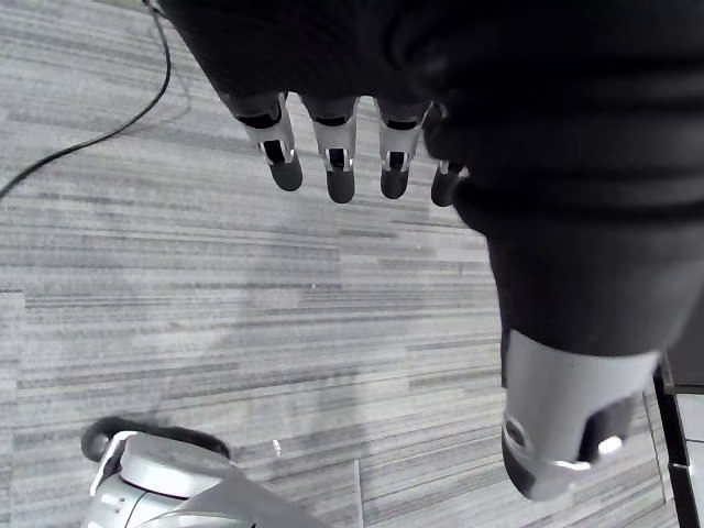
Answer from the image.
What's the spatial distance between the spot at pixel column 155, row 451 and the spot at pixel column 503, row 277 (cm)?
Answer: 47.8
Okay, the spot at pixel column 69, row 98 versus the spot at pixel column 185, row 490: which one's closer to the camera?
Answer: spot at pixel column 185, row 490
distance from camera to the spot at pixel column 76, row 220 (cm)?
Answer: 49.7
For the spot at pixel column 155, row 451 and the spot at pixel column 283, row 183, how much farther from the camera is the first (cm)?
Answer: 22.2
